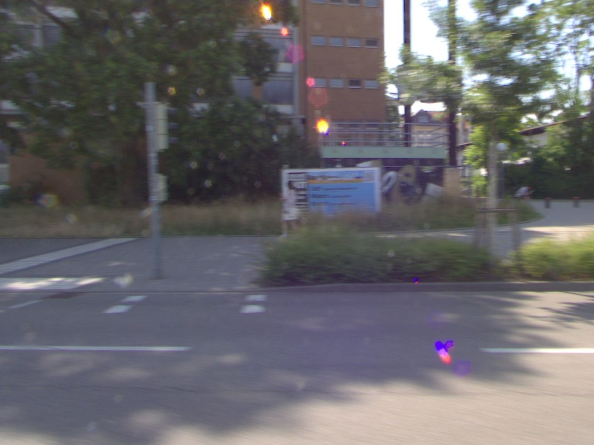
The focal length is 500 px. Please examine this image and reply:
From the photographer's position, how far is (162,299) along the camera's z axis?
8.07m

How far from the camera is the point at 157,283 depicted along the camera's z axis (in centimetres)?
941

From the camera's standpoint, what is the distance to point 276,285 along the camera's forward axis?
8.60 m

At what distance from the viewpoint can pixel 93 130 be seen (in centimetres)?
1737

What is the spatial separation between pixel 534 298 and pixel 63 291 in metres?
7.68

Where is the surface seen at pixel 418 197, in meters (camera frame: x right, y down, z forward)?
(4.34, -0.85, 17.48)

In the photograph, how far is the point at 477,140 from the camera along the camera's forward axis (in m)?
44.9

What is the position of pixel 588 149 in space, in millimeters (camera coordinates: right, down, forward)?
(23131, -5556, 36737)

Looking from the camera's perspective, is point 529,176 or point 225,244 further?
point 529,176

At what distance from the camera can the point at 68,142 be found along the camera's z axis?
17613mm

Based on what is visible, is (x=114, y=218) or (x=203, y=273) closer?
(x=203, y=273)

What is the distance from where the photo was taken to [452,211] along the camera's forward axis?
54.3ft

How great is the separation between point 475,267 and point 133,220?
1494 cm

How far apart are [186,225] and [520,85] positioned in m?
11.9

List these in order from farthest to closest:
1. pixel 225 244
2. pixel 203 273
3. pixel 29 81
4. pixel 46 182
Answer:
pixel 46 182 → pixel 29 81 → pixel 225 244 → pixel 203 273

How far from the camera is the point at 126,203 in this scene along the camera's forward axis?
23.1m

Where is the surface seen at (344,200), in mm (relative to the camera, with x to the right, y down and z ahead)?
(1703, -747, 17574)

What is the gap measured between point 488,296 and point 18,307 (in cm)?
685

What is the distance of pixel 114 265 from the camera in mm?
11340

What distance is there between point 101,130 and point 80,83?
1497mm

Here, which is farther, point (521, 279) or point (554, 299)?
point (521, 279)

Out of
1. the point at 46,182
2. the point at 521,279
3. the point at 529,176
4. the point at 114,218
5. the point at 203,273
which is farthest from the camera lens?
the point at 529,176

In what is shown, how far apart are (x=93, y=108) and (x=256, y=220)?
6323 millimetres
